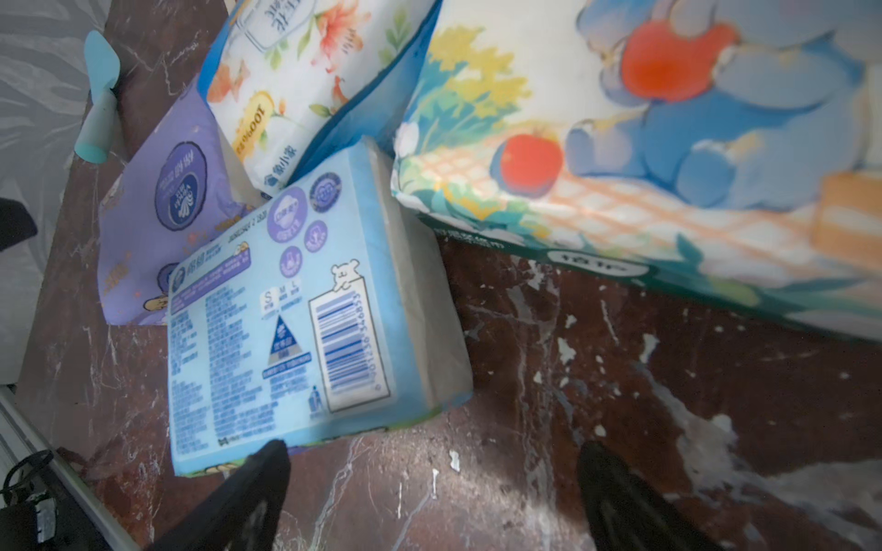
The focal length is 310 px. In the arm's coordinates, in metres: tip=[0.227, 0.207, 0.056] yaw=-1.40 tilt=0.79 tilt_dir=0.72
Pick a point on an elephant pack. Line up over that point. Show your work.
Elephant pack: at (668, 142)
Spot straight below the gripper: (483, 419)
Offset right in the image ≈ 0.064 m
Offset up in the image ≈ 0.073 m
Image right, in the arm's axes = (cos(yaw), sin(yaw)) = (cos(-1.40), sin(-1.40)) = (0.170, -0.985)
Image up, in the arm's axes = (-sin(yaw), cos(yaw)) = (0.985, 0.170)
Move = offset right × image right + offset up × image up = 0.064 × (0.170, -0.985) + 0.073 × (0.985, 0.170) = (0.083, -0.051) m
Target = tip + move = (0.227, 0.207) + (0.083, -0.051) = (0.310, 0.156) m
Length of the move = √(0.083² + (-0.051)²) = 0.097 m
Lined up before the move (within 0.02 m)? 0.097 ≥ 0.02, so no
